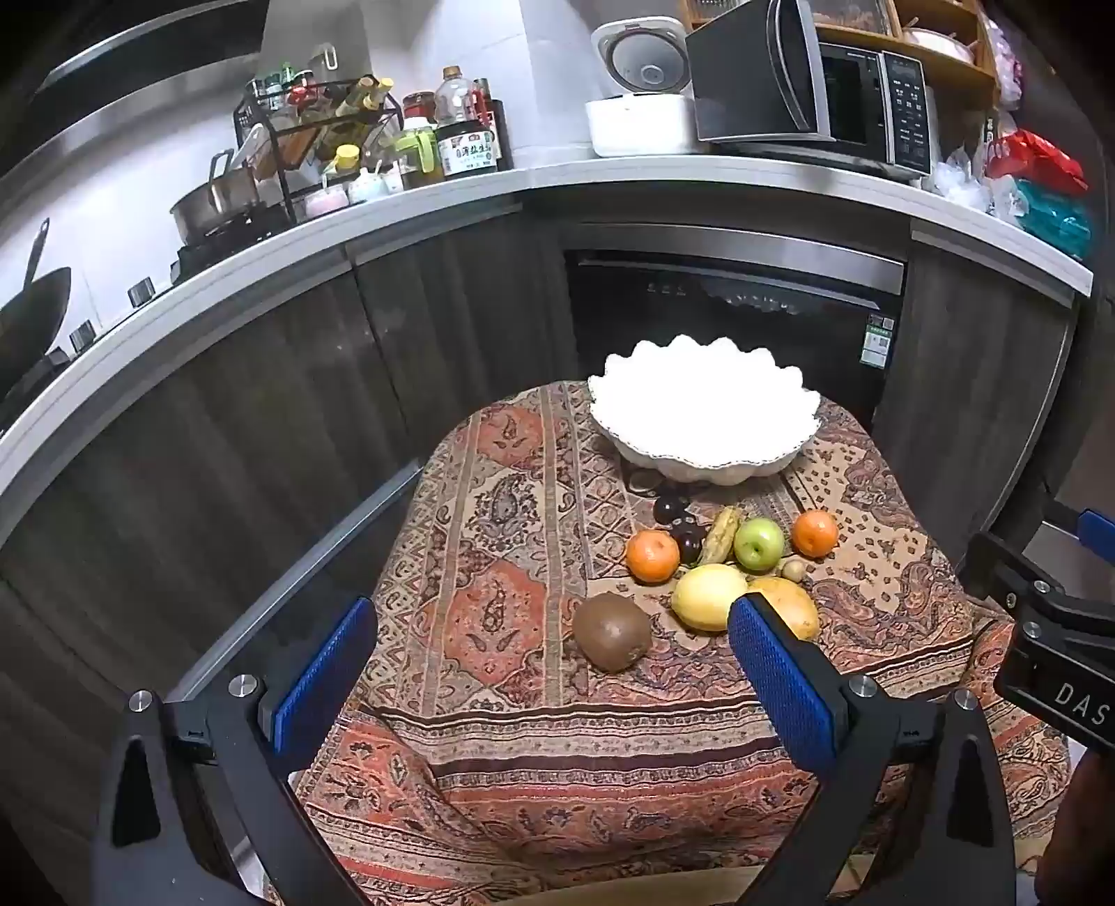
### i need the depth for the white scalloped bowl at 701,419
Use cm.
54.1 centimeters.

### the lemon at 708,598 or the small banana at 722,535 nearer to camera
The lemon.

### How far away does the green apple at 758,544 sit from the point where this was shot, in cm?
34.5 centimeters.

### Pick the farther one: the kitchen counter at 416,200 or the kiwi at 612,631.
The kitchen counter.

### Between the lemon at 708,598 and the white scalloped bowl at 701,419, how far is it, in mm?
301 millimeters.

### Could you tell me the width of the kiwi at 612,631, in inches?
2.3 inches.

